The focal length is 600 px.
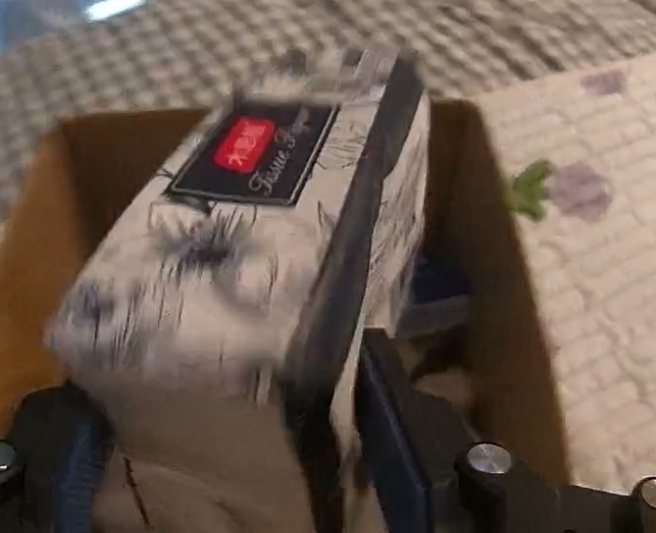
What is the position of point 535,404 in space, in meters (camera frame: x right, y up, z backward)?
(0.066, -0.044, -0.181)

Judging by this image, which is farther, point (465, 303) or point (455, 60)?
point (455, 60)

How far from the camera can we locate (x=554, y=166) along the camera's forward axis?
0.359 metres

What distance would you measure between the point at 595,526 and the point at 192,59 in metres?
0.417

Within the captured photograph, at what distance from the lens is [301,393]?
8.5 cm

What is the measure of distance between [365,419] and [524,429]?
4.04 inches

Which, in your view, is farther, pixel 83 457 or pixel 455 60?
pixel 455 60

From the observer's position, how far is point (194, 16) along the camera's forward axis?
44.8 cm

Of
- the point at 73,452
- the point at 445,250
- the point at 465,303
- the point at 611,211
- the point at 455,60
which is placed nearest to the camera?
the point at 73,452

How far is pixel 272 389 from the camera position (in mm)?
83

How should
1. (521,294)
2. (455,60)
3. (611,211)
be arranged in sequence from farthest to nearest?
1. (455,60)
2. (611,211)
3. (521,294)

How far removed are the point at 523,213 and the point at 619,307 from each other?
0.261ft

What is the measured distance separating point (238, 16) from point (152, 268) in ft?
1.338

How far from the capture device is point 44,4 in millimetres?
1215

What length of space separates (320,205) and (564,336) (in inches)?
9.34

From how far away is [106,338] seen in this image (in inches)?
3.38

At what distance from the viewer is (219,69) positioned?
0.415m

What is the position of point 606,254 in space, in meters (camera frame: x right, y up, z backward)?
(0.163, 0.003, -0.326)

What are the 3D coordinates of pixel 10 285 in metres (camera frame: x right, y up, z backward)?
(-0.118, -0.009, -0.206)

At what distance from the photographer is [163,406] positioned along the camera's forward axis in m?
0.089

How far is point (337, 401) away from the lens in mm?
97

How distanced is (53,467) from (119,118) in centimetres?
19.3

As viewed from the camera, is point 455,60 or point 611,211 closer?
point 611,211
